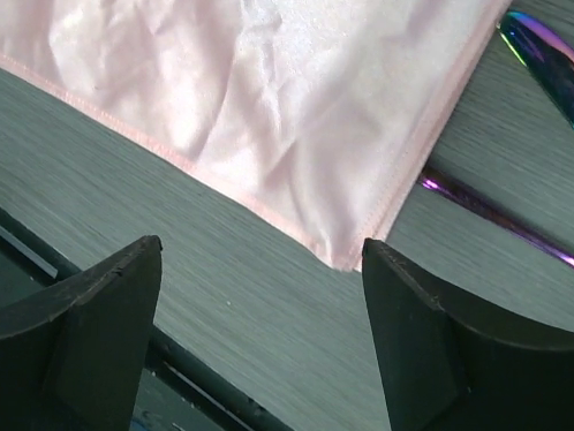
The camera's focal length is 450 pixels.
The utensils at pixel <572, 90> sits 18.0 centimetres from the camera.
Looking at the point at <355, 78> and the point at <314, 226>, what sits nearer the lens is the point at <355, 78>.
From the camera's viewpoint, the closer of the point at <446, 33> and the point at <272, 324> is the point at <446, 33>.
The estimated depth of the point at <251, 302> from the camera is 28.3 centimetres.
